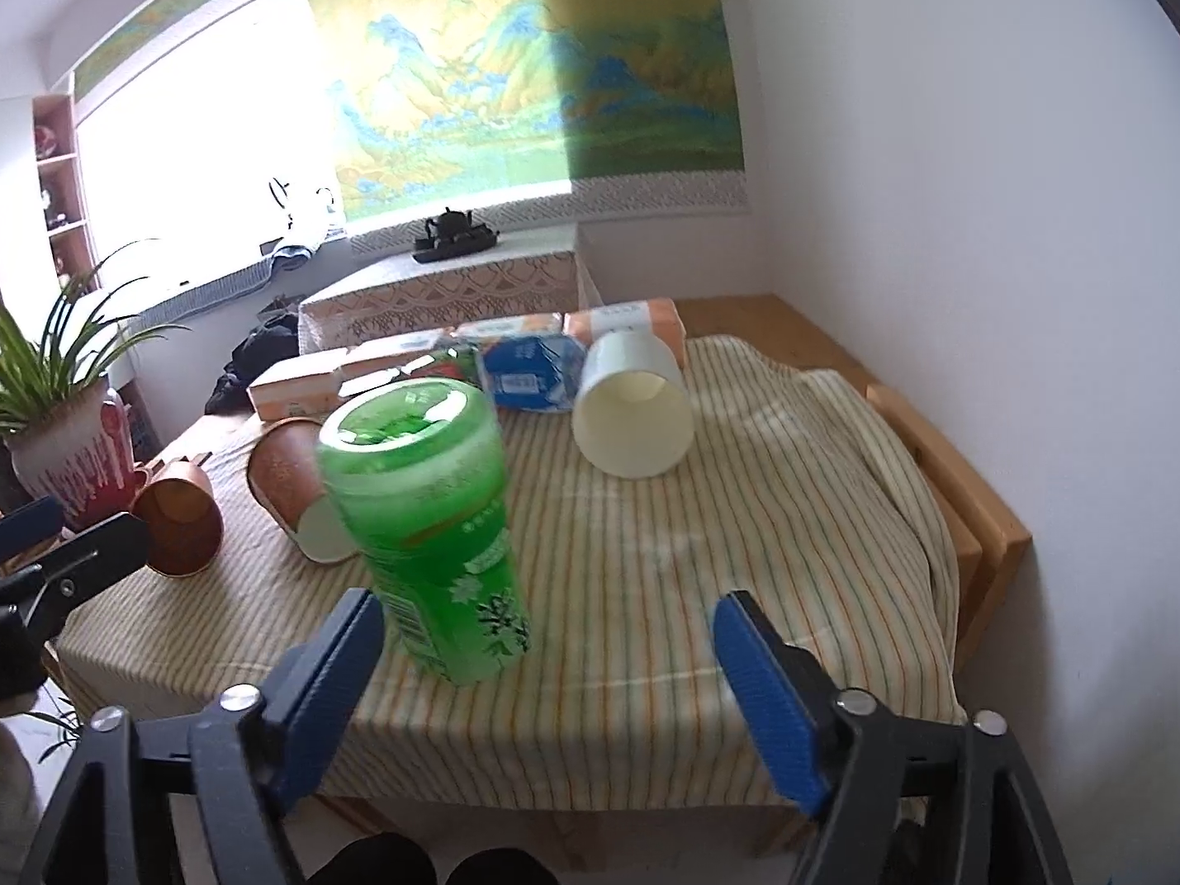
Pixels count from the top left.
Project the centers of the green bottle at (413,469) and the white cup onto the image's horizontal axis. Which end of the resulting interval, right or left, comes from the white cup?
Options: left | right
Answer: right
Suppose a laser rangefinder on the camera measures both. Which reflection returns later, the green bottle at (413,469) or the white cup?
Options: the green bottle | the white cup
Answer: the white cup
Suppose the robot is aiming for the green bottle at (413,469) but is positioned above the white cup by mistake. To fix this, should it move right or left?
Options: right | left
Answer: left
